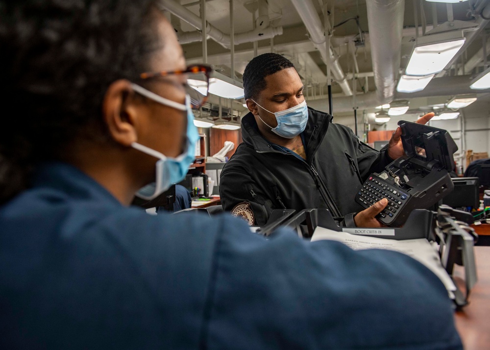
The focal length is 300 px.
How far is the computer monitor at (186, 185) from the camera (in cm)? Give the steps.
Opposite edges: (190, 174), (190, 194)
Real size ≈ 31.8 cm
Apparent size = 194 - 174 = 20 px
Distance = focal length × real size / apparent size = 300 × 31.8 / 20 = 477.0 cm
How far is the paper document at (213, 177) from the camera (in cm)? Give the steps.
Opposite edges: (205, 169), (217, 185)
Real size ≈ 33.2 cm
Apparent size = √((217 - 205)² + (185 - 169)²) = 20 px
Distance = focal length × real size / apparent size = 300 × 33.2 / 20 = 498.0 cm
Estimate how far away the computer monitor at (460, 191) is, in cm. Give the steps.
Opposite edges: (442, 200), (479, 200)
Real size ≈ 21.1 cm
Apparent size = 479 - 442 = 37 px
Distance = focal length × real size / apparent size = 300 × 21.1 / 37 = 171.1 cm
